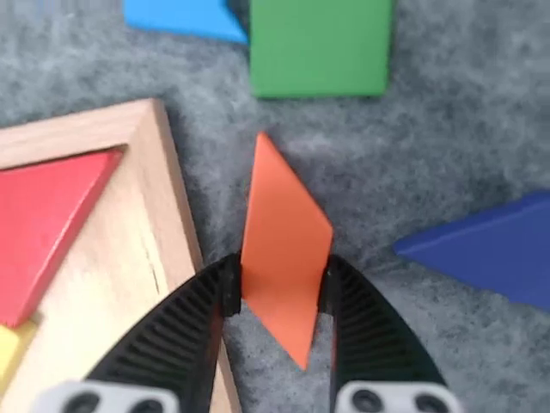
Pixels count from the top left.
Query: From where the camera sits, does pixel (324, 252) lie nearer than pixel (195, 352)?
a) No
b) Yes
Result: a
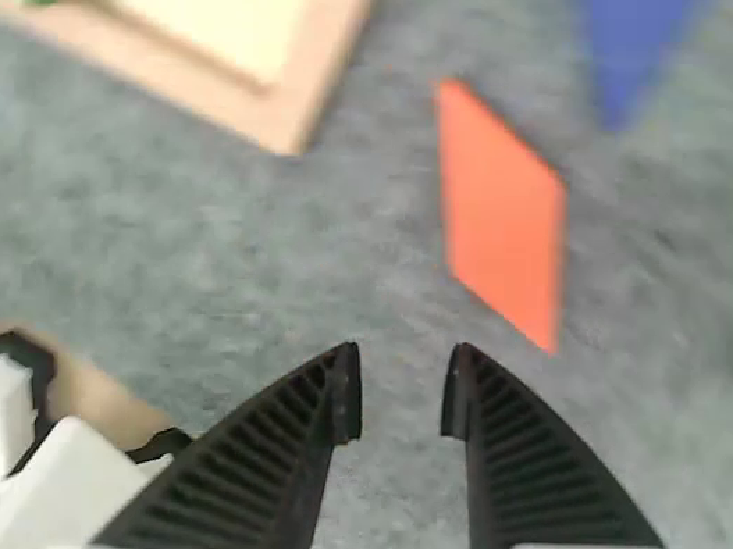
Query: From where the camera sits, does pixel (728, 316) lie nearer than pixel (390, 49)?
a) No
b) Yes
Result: a
